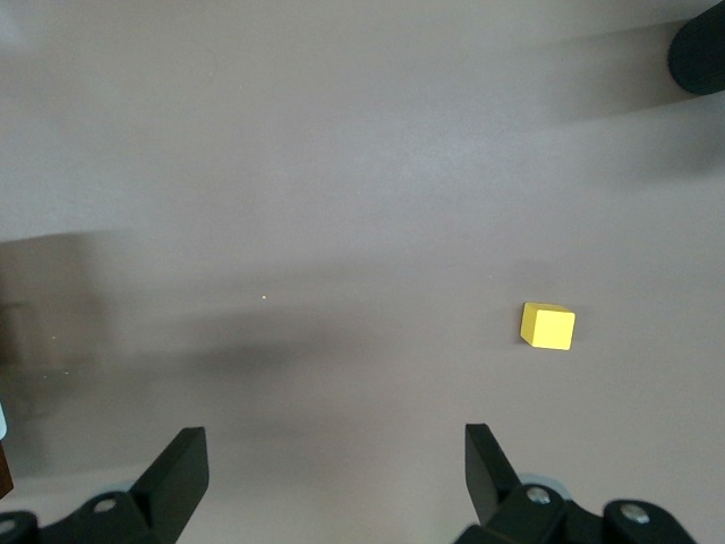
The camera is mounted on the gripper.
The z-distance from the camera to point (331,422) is 63.5 cm.
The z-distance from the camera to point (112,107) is 57.6 cm.
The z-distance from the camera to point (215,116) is 57.5 cm.
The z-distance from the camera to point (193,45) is 56.2 cm.
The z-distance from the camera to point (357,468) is 64.5 cm.
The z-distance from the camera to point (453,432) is 63.3 cm.
